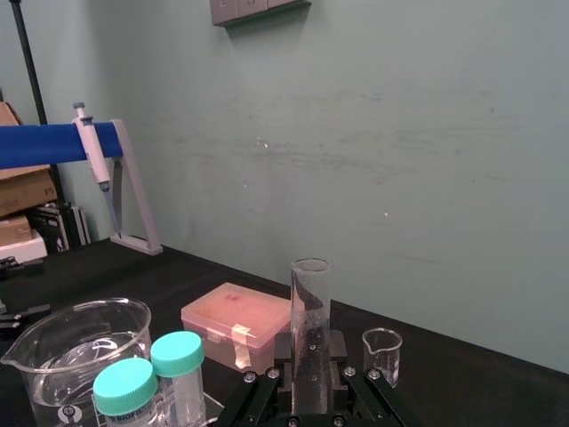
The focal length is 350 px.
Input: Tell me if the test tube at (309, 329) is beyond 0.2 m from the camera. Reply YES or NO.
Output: NO
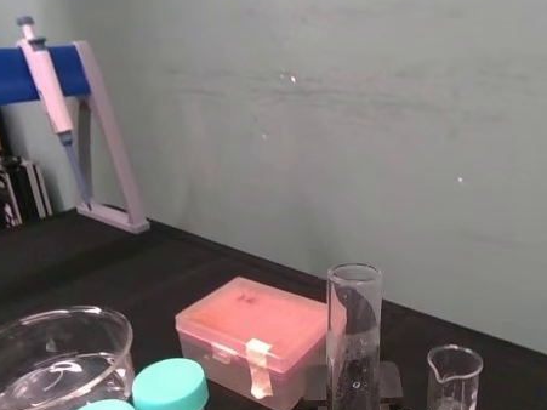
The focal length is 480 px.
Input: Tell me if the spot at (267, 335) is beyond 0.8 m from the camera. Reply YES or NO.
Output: NO
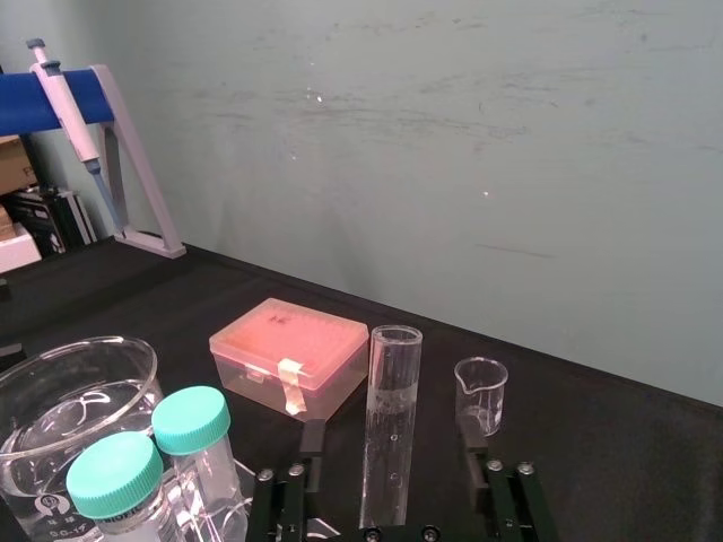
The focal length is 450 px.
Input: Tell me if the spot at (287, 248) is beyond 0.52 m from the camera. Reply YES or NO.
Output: YES
